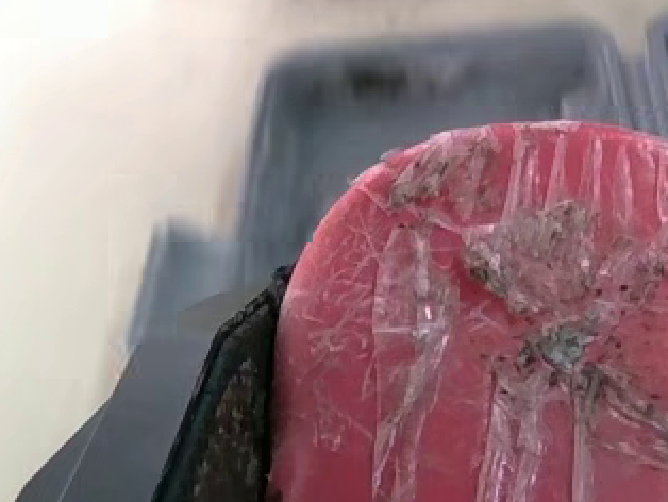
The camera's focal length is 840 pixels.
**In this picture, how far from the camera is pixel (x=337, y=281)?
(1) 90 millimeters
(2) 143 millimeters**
1

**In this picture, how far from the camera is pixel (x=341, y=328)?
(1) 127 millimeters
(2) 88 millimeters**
2

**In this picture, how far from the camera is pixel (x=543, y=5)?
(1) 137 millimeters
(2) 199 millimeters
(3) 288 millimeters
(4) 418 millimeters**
3

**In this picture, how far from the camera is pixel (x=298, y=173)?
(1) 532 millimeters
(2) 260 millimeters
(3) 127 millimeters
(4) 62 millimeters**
2

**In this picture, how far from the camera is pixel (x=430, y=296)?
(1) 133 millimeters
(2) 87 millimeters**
2

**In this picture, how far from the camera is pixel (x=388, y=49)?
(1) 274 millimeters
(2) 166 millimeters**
1

